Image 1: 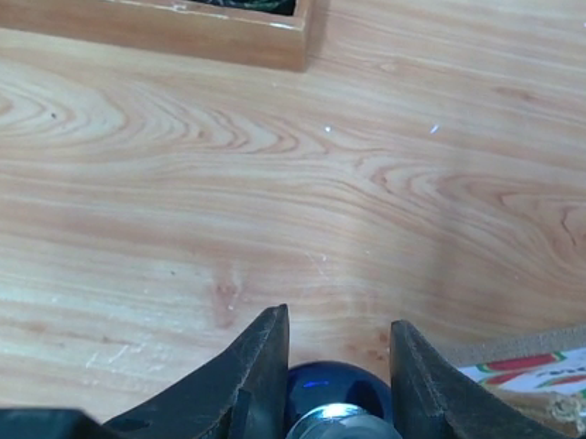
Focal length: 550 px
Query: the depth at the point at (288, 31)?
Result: around 11.8 inches
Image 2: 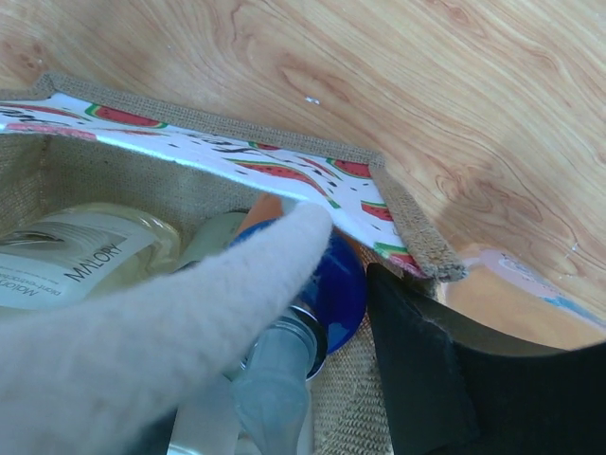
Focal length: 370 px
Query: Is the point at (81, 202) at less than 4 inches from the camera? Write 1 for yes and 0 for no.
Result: 0
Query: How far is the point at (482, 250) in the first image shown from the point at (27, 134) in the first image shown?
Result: around 10.8 inches
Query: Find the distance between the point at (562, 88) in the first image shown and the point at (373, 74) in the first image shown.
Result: around 4.7 inches
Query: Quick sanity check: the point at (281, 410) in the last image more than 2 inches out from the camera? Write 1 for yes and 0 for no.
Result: 1
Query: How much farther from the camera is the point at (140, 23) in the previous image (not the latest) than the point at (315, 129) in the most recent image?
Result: 3.0 inches
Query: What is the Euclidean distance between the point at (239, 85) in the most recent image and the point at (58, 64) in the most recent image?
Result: around 4.7 inches
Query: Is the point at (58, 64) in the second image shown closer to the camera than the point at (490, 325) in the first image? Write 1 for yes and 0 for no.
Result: 1
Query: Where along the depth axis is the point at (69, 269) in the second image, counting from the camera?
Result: around 6.8 inches
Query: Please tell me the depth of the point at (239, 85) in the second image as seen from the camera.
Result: around 9.3 inches
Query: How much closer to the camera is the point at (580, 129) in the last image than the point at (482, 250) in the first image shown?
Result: 3.0 inches
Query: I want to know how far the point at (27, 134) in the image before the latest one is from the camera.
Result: around 13.3 inches
